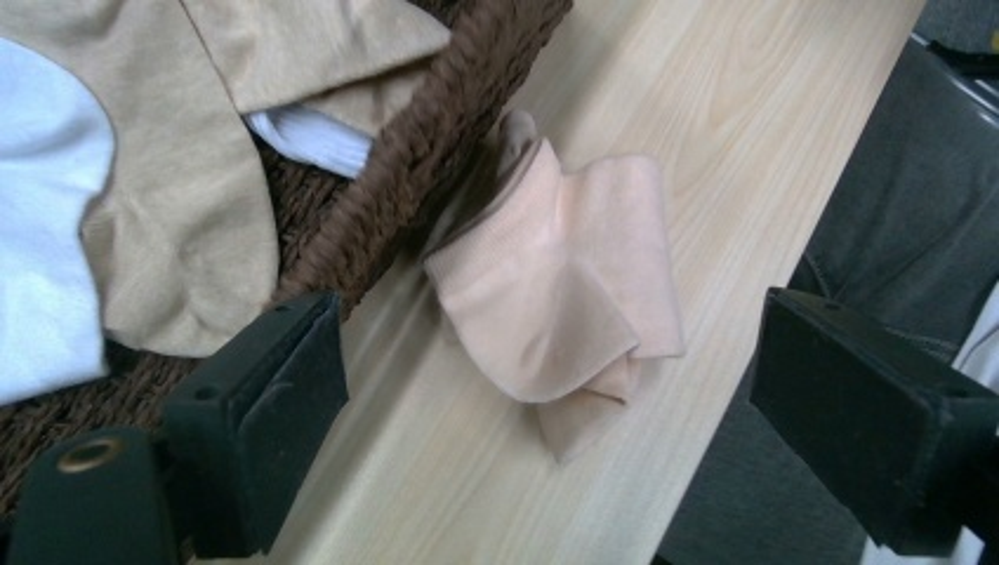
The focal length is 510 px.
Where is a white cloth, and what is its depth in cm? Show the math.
Pixel: (48, 213)
Endpoints: (57, 64), (57, 387)
Size in pixels = 387 - 64 = 323 px
True size: about 11.0 cm
Distance = focal length * true size / size in pixels = 510 * 11.0 / 323 = 17.4 cm
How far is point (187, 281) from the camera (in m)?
0.185
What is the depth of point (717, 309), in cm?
23.3
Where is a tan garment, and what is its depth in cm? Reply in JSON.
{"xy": [177, 213], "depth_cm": 18.7}
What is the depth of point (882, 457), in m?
0.068
